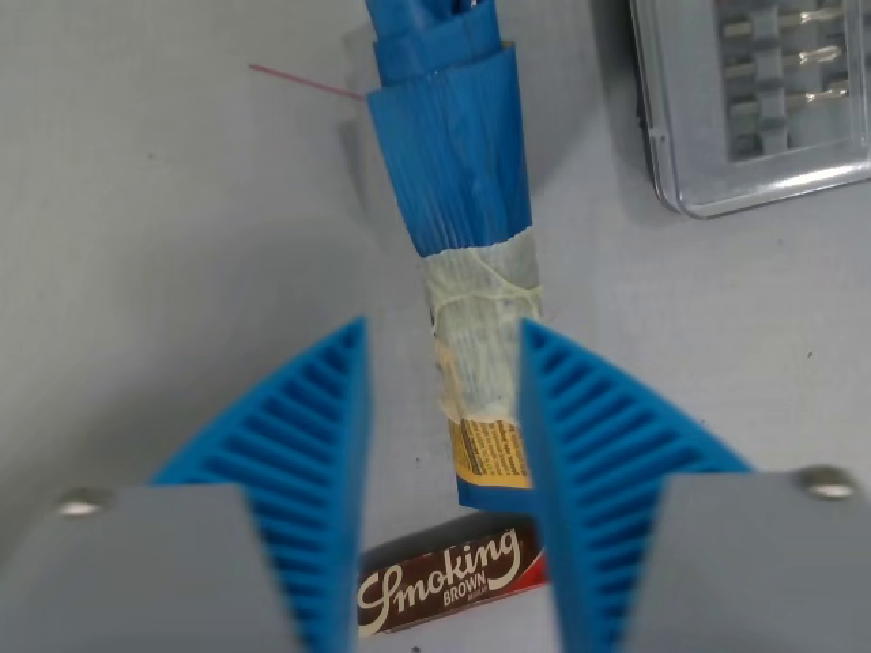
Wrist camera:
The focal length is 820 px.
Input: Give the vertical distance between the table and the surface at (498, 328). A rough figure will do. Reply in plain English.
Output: Its height is 6 centimetres.
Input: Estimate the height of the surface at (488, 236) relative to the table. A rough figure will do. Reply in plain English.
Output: Its height is 6 centimetres.
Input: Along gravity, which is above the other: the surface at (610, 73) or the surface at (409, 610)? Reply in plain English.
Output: The surface at (409, 610) is higher.
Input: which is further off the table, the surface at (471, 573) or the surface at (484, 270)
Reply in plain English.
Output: It's the surface at (484, 270).
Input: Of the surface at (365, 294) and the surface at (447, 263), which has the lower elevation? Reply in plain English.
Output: The surface at (365, 294) is lower.
